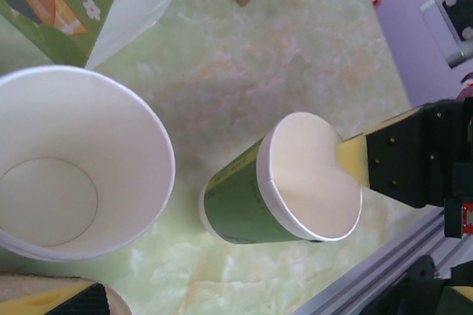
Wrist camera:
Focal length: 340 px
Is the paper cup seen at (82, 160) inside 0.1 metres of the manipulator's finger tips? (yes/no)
no
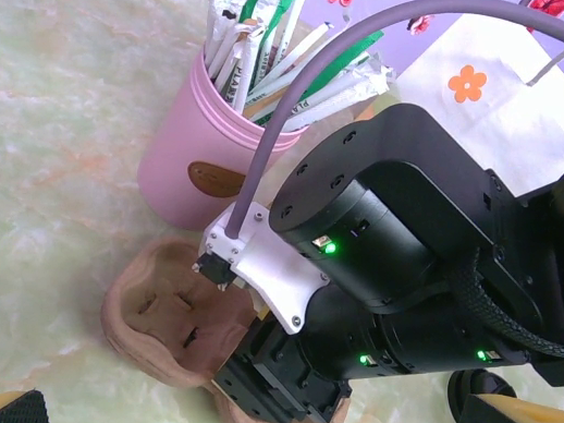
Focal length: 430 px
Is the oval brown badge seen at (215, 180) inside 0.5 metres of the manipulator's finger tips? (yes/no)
yes
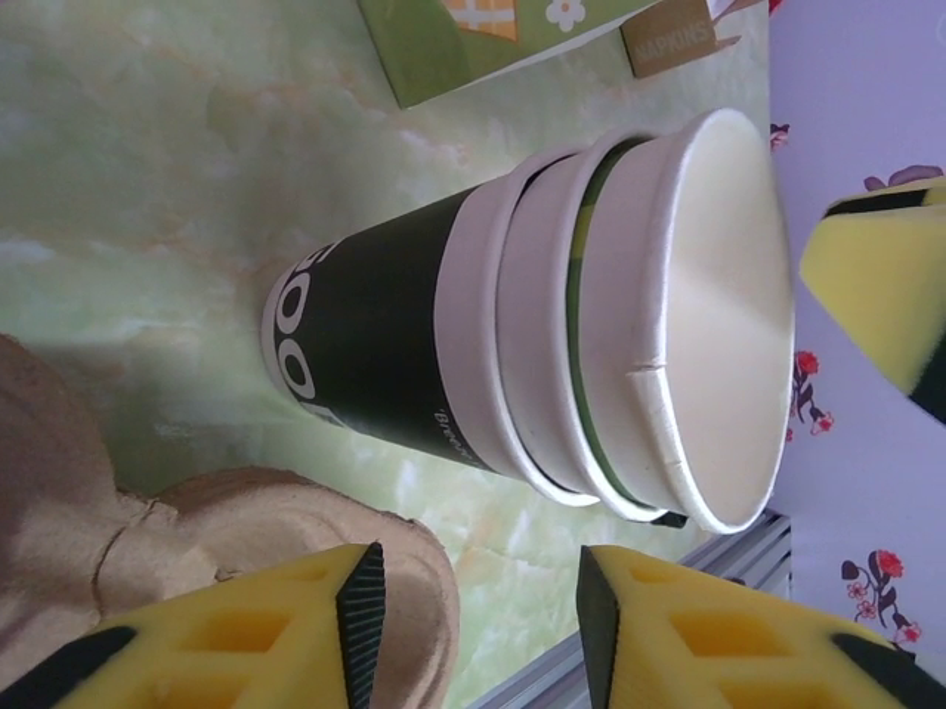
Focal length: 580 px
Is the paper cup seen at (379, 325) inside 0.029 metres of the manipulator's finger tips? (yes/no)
no
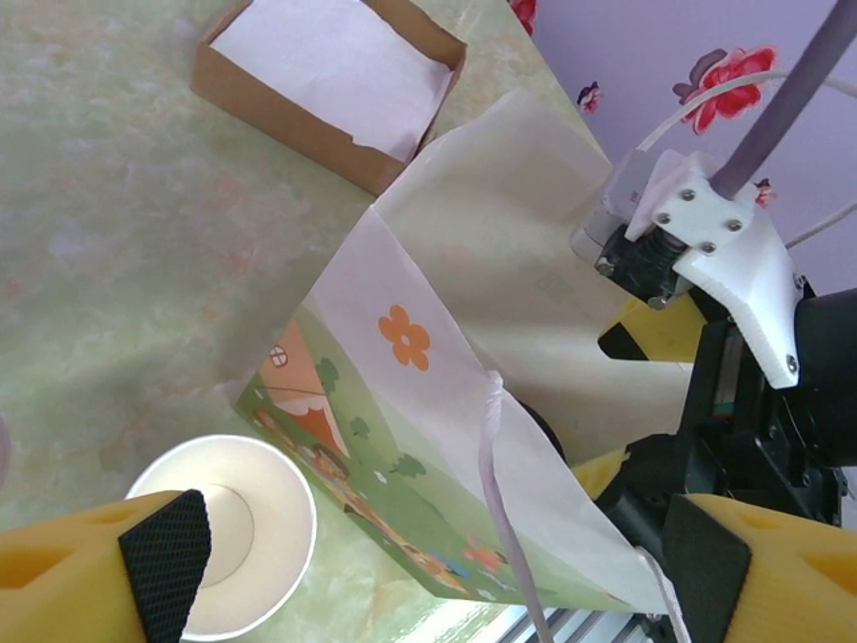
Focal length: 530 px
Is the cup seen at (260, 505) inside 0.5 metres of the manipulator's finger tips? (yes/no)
yes
